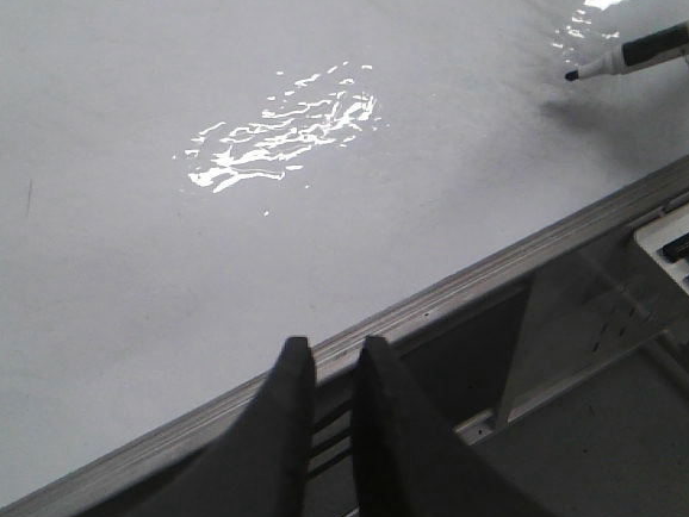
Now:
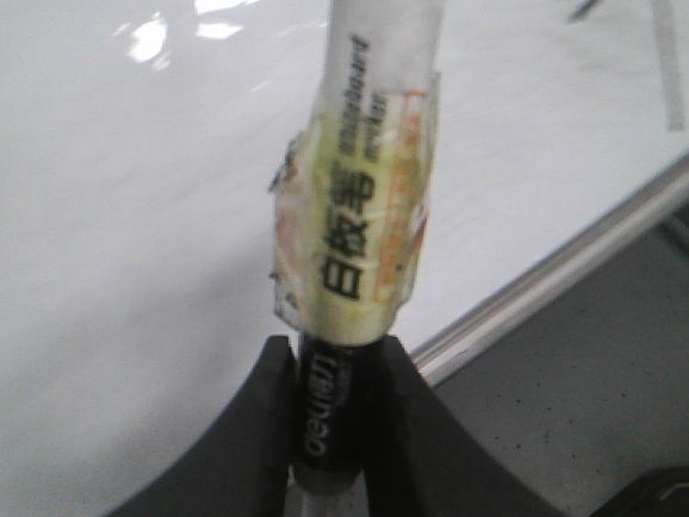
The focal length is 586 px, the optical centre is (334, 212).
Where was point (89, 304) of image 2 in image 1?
[181, 209]
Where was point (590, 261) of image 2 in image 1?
[536, 263]
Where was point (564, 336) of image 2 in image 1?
[569, 477]
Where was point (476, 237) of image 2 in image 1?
[448, 226]
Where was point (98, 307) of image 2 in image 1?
[186, 213]
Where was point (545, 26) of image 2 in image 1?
[499, 85]
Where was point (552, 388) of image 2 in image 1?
out of view
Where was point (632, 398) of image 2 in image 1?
out of view
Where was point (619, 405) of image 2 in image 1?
out of view
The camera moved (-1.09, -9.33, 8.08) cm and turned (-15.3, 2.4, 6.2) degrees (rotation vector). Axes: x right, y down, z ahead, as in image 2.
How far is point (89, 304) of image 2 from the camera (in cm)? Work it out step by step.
In image 1: (181, 209)
Lens distortion: small
Without the rotation = (181, 209) rotated by (15.3, -2.4, -6.2) degrees = (140, 67)
Shift in y = 67 - 304 = -237 px
Pixels from centre = 67 - 212 = -145 px
Depth = (focal length · move down - pixels from centre · move ahead) / shift = (586 · (-9.33) - (-145) · 8.08) / (-237) = (-5467.38 - (-1171.6)) / (-237) = -4295.78 / (-237) = 18.1 cm
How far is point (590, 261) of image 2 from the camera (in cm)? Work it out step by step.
In image 1: (536, 263)
Lens distortion: small
Without the rotation = (536, 263) rotated by (15.3, -2.4, -6.2) degrees = (508, 85)
Shift in y = 85 - 261 = -176 px
Pixels from centre = 85 - 212 = -127 px
Depth = (focal length · move down - pixels from centre · move ahead) / shift = (586 · (-9.33) - (-127) · 8.08) / (-176) = (-5467.38 - (-1026.16)) / (-176) = -4441.22 / (-176) = 25.2 cm
